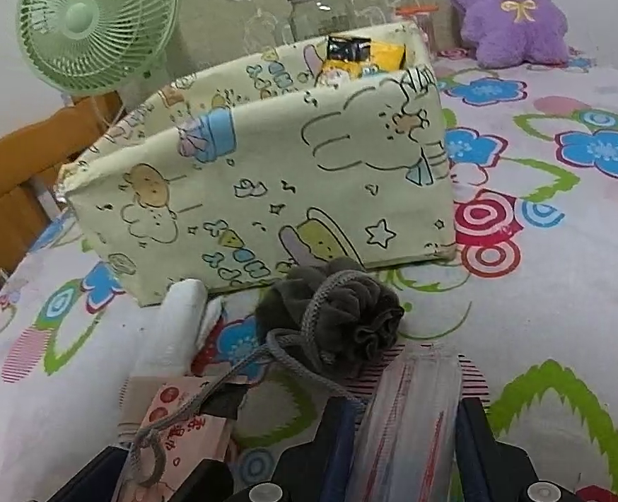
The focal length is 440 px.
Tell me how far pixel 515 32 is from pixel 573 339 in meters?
0.425

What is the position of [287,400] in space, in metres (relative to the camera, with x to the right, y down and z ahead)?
(-0.010, 0.061, 0.172)

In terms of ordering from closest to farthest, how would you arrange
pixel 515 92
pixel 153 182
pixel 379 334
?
pixel 379 334 → pixel 153 182 → pixel 515 92

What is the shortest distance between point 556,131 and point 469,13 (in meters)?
0.268

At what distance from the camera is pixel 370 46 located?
25.7 centimetres

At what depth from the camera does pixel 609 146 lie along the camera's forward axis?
0.255 metres

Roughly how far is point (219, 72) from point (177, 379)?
0.760 ft

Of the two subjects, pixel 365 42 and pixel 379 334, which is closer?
pixel 379 334

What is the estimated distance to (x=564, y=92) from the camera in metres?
0.353

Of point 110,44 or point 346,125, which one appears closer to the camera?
point 346,125

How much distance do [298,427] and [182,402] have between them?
0.046 meters

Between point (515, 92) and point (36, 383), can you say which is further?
point (515, 92)

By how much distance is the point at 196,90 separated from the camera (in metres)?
0.317

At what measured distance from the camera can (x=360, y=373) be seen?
16.0 cm

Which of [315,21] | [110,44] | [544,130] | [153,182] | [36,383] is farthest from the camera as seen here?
[315,21]

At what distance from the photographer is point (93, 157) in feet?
0.762

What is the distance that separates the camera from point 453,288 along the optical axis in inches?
7.55

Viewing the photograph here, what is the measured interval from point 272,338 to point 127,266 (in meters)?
0.116

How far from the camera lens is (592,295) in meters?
0.161

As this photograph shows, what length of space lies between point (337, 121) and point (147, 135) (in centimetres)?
17.1

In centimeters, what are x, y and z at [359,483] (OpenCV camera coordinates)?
(1.0, 5.5, 9.2)

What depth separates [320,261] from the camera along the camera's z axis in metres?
0.215

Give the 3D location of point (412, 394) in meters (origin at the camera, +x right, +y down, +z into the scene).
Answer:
(0.026, 0.036, 0.104)
